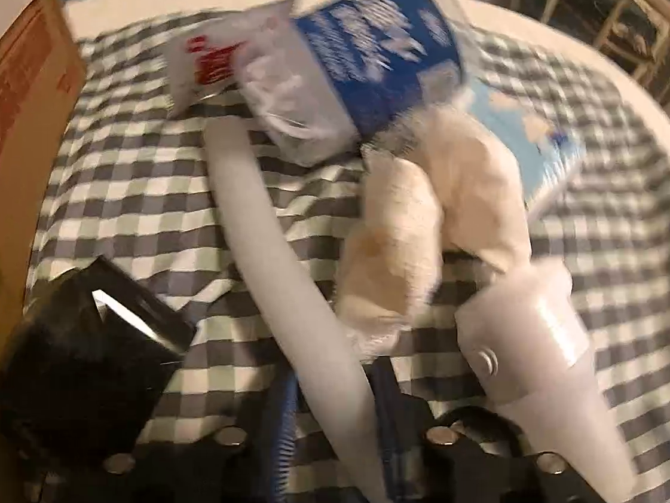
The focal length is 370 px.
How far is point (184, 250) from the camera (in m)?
0.13
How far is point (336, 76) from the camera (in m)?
0.12
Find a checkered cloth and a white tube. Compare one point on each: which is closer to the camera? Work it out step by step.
Checkered cloth: pixel (129, 192), depth ≈ 14.0 cm
White tube: pixel (308, 332), depth ≈ 11.3 cm
Comparison: 11.3 < 14.0
Answer: white tube
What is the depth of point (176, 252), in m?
0.13
